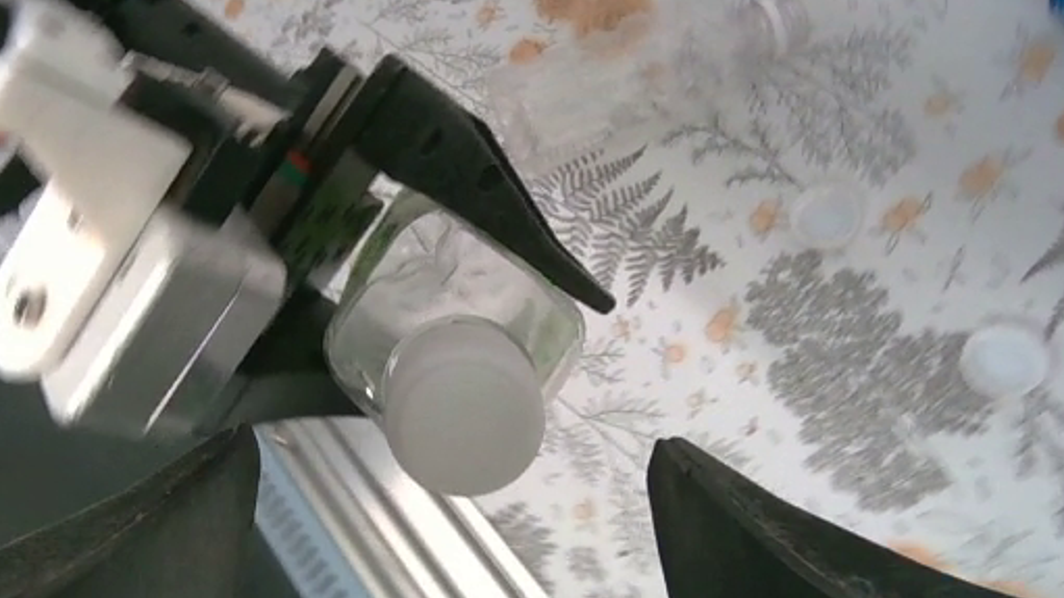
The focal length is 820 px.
Can you estimate how wide the frosted white cap located at x=465, y=409 actually is? (Unit: centimeters) Answer in JSON.
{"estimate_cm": 3.2}
which is deeper the round white bottle cap located at x=1006, y=357 or the frosted white cap located at x=465, y=409
Answer in JSON.
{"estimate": "round white bottle cap"}
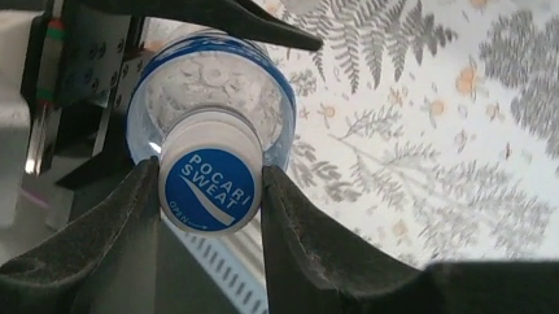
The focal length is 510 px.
Can you estimate how wide the cap located at x=212, y=152 actually is? (Unit: centimeters) Answer in JSON.
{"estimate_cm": 2.7}
